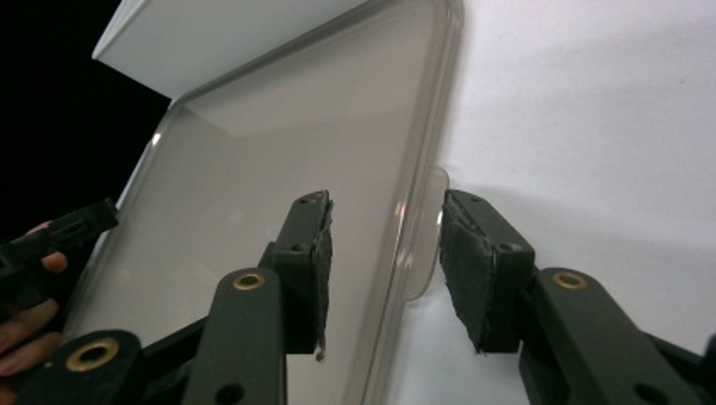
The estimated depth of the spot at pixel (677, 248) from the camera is 3 inches.
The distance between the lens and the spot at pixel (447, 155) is 5 inches.
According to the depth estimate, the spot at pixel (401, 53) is 6 inches from the camera.
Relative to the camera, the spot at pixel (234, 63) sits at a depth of 11 inches.
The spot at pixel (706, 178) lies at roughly 3 inches from the camera.
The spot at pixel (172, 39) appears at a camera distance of 10 inches.
